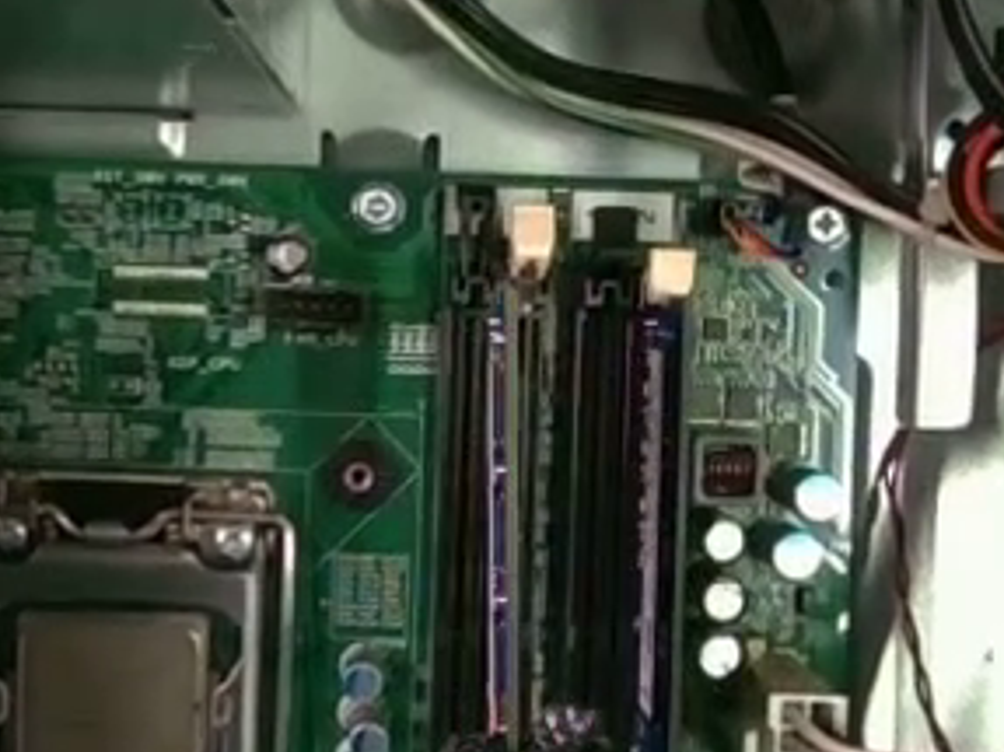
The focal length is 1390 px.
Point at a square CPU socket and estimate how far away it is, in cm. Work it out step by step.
Position in the image: (110, 687)
Opposite edges: (12, 717), (208, 717)
Apparent size = 208 - 12 = 196 px
True size ~ 3.1 cm
Depth = focal length * true size / apparent size = 1390 * 3.1 / 196 = 22.0 cm
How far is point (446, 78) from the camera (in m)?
0.235
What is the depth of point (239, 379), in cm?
22.4
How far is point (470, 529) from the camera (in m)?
0.221
